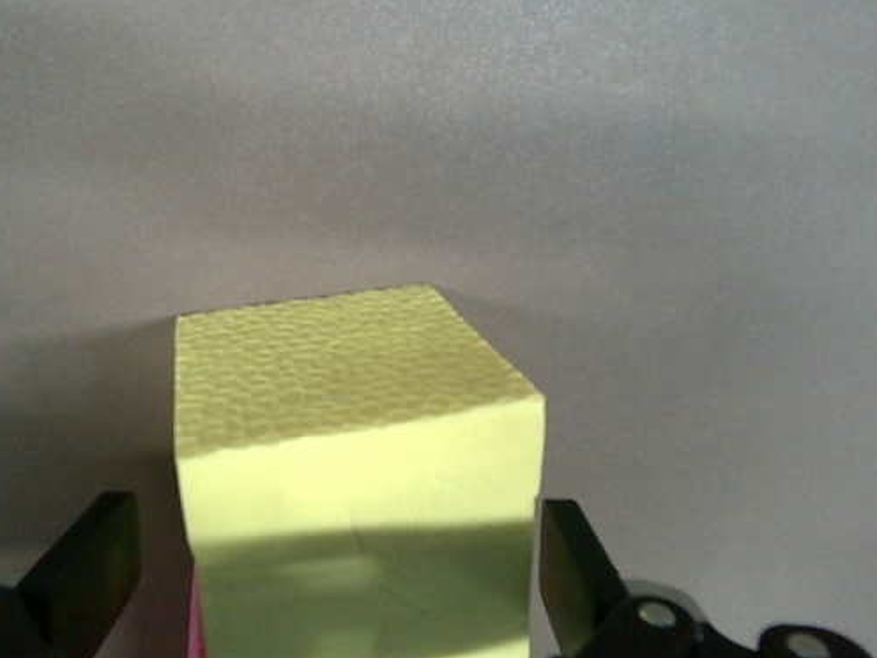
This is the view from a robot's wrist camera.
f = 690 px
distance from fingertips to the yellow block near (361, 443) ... 74 millimetres
